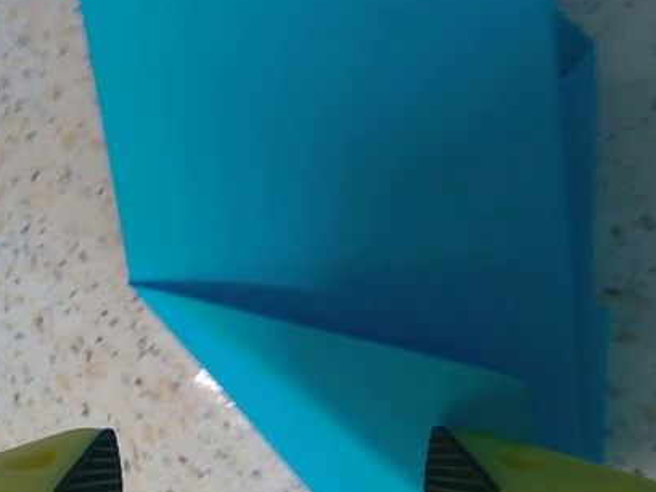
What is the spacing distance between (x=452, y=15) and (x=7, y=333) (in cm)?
13.5

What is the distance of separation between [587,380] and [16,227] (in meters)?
0.132

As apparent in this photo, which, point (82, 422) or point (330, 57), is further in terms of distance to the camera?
point (82, 422)

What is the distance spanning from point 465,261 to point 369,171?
0.022 metres

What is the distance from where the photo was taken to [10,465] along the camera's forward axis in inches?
2.91

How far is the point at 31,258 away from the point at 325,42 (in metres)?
0.095

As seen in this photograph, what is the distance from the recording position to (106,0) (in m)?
0.127

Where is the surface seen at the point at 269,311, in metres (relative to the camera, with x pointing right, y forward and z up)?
(-0.011, 0.121, -0.012)

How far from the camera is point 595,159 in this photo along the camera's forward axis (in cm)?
10.4

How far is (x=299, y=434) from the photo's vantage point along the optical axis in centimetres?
12.2

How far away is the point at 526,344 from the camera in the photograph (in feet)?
0.331

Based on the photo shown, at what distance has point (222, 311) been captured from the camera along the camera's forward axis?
0.411ft

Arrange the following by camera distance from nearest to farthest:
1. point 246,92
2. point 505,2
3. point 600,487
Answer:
point 600,487
point 505,2
point 246,92

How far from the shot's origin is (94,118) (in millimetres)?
139

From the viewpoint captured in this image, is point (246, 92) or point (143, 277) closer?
point (246, 92)

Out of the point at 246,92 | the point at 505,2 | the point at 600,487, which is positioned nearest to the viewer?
the point at 600,487

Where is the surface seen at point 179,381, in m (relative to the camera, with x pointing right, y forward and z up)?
(-0.034, 0.142, -0.031)

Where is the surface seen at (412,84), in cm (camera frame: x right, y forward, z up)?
(1.3, 10.3, 2.6)

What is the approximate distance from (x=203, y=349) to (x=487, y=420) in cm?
5.8

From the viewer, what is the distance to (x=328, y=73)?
0.108 meters

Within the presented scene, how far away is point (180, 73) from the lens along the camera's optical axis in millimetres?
121
